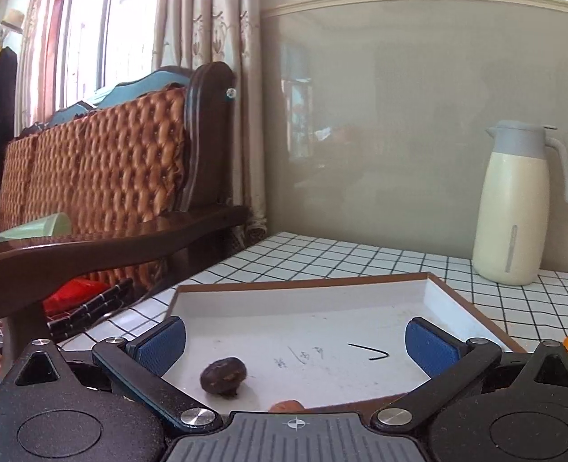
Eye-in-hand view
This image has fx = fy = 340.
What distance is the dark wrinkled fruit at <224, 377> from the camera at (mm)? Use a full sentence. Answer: Seen from the camera, the dark wrinkled fruit at <224, 377> lies at a depth of 258mm.
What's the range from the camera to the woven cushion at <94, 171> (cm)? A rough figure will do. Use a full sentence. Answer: The estimated depth of the woven cushion at <94, 171> from the camera is 83cm.
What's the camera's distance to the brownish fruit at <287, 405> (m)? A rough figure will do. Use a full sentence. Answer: The depth of the brownish fruit at <287, 405> is 0.24m.
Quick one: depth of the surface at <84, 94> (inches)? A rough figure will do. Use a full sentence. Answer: The range from the camera to the surface at <84, 94> is 57in.
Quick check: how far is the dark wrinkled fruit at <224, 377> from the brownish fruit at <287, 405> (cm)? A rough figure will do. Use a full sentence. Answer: The vector from the dark wrinkled fruit at <224, 377> to the brownish fruit at <287, 405> has a length of 6cm.
